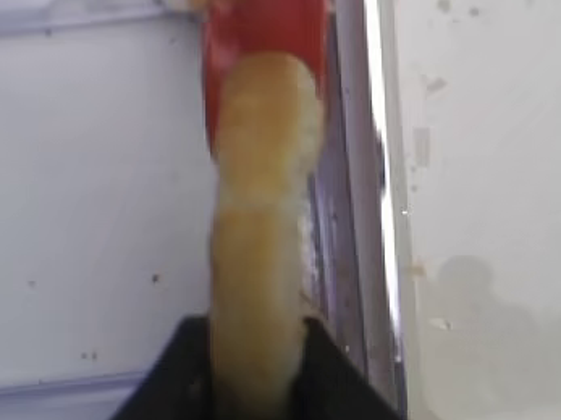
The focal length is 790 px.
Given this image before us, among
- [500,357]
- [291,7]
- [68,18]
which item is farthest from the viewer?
[500,357]

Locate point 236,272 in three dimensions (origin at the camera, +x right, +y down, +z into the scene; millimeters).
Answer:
(-5, 8, 98)

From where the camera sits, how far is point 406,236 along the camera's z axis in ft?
0.767

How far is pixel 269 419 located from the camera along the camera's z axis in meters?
0.099

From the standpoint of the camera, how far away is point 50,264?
236 mm

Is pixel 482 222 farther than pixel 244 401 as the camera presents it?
Yes

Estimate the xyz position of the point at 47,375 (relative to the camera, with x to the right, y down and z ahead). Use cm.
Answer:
(-7.2, 5.1, 24.5)

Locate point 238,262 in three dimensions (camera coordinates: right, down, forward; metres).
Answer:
(-0.005, 0.006, 0.098)

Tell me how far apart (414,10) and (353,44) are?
0.019m

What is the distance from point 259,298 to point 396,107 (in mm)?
138

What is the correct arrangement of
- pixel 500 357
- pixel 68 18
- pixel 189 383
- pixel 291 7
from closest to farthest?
pixel 189 383, pixel 291 7, pixel 68 18, pixel 500 357

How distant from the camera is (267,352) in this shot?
97mm

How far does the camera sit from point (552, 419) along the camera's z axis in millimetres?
250

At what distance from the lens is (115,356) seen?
0.800 feet

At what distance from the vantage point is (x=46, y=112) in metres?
0.225

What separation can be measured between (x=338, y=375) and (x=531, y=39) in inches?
6.08

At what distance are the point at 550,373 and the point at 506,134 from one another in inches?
2.96

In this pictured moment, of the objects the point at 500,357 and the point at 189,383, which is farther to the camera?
the point at 500,357

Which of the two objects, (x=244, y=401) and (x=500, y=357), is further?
(x=500, y=357)

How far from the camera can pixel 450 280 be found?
0.781ft

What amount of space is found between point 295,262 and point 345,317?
0.462 feet

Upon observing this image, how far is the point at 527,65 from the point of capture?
223 millimetres

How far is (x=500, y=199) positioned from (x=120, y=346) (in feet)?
0.400
